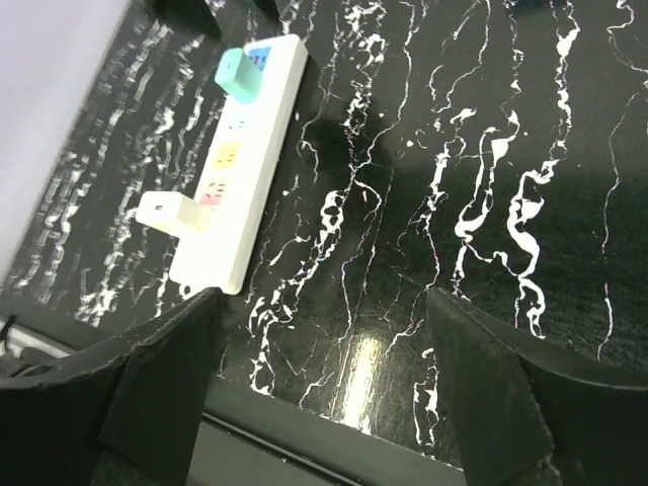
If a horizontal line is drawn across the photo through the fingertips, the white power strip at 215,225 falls above it.
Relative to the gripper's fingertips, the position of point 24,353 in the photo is lower.
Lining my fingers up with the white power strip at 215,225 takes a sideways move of 113 millimetres to the left.
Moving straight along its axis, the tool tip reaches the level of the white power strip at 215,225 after 199 millimetres.
